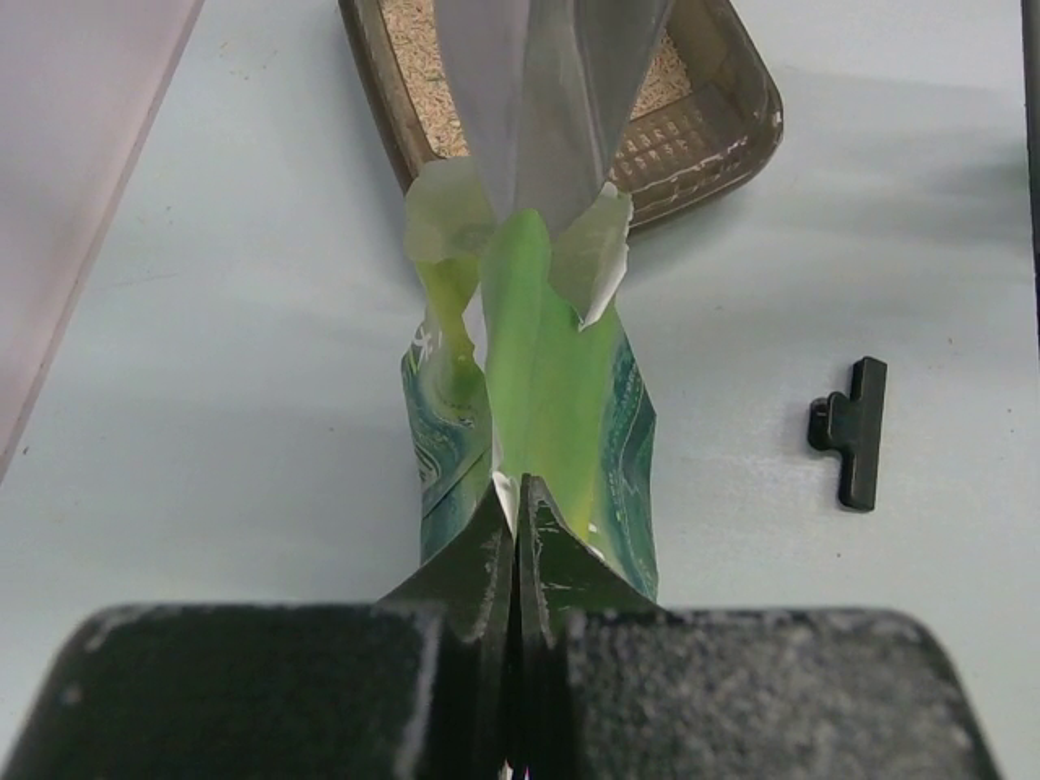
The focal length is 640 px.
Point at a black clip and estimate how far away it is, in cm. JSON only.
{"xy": [842, 421], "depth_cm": 40.2}
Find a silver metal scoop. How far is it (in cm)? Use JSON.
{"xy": [543, 73], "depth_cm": 16.4}
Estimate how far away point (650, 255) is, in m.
0.467
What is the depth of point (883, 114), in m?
0.486
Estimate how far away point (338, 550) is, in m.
0.424
